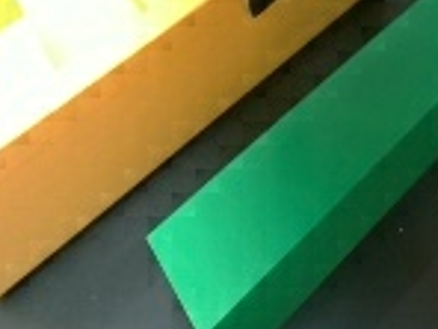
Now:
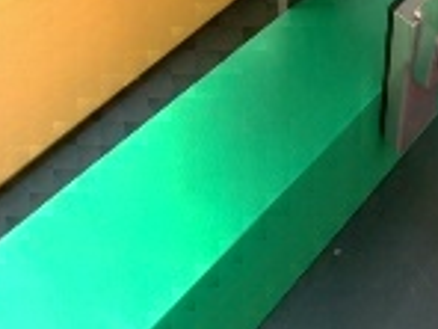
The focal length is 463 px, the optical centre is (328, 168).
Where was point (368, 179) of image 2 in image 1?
[426, 178]
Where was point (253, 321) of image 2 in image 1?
[340, 270]
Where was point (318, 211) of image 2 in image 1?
[388, 199]
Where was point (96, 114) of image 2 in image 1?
[228, 108]
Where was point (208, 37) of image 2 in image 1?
[309, 53]
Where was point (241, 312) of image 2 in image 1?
[332, 262]
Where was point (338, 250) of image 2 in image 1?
[401, 228]
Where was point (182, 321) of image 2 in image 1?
[299, 262]
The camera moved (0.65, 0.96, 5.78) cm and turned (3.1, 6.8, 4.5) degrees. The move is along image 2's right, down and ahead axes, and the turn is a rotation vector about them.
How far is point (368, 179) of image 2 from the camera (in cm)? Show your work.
Match in image 1: (426, 178)
Lens distortion: small
Without the rotation = (426, 178) rotated by (-3.1, -6.8, -4.5) degrees = (371, 197)
Shift in y = 197 - 179 = 18 px
Pixels from centre = 197 - 168 = 29 px
Depth = (focal length × move down - pixels from centre × move ahead) / shift = (463 × 0.96 - 29 × 5.78) / 18 = (444.48 - 167.62) / 18 = 276.86 / 18 = 15.4 cm
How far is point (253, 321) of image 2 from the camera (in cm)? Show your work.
Match in image 1: (340, 270)
Lens distortion: small, but non-square pixels can throw off triangulation
Depth by eye ≈ 13.1 cm
